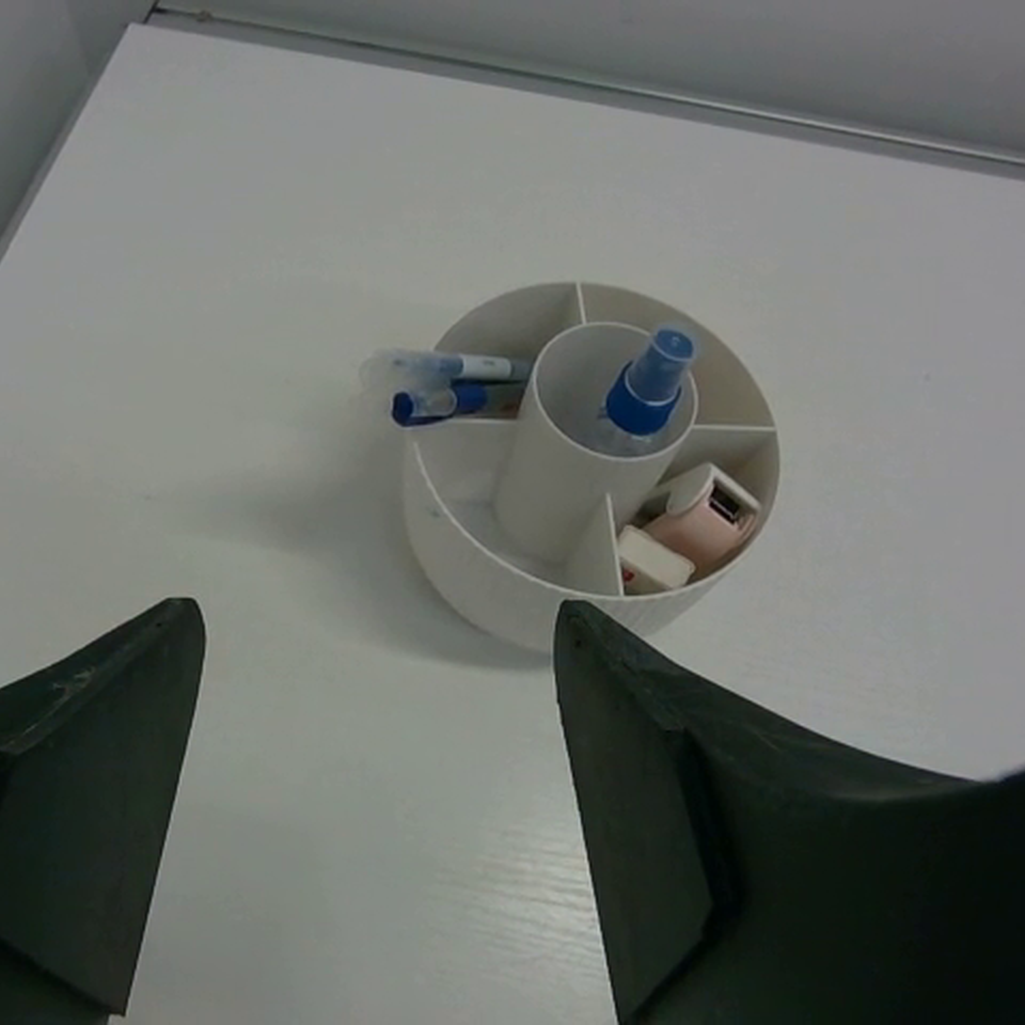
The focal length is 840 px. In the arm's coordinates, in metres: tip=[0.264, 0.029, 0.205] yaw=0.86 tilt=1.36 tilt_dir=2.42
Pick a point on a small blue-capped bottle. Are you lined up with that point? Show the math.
Small blue-capped bottle: pixel (641, 400)
Spot straight below the gripper: (363, 806)
Offset right in the image ≈ 0.092 m
Offset up in the image ≈ 0.114 m
Image right, in the arm's axes = (cos(yaw), sin(yaw)) = (cos(0.86), sin(0.86)) = (0.652, 0.758)
Image up, in the arm's axes = (-sin(yaw), cos(yaw)) = (-0.758, 0.652)
Move = offset right × image right + offset up × image up = 0.092 × (0.652, 0.758) + 0.114 × (-0.758, 0.652) = (-0.026, 0.144) m
New position = tip + move = (0.264, 0.029) + (-0.026, 0.144) = (0.238, 0.173) m
Distance to move = √((-0.026)² + 0.144²) = 0.146 m
Lined up (within 0.02 m)? 0.146 ≥ 0.02, so no
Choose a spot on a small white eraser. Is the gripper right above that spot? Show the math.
Small white eraser: pixel (650, 566)
Spot straight below the gripper: (363, 806)
Offset right in the image ≈ 0.105 m
Offset up in the image ≈ 0.076 m
Image right, in the arm's axes = (cos(yaw), sin(yaw)) = (cos(0.86), sin(0.86)) = (0.652, 0.758)
Image up, in the arm's axes = (-sin(yaw), cos(yaw)) = (-0.758, 0.652)
Move = offset right × image right + offset up × image up = 0.105 × (0.652, 0.758) + 0.076 × (-0.758, 0.652) = (0.011, 0.129) m
New position = tip + move = (0.264, 0.029) + (0.011, 0.129) = (0.275, 0.158) m
Distance to move = √(0.011² + 0.129²) = 0.129 m
Lined up (within 0.02 m)? 0.129 ≥ 0.02, so no
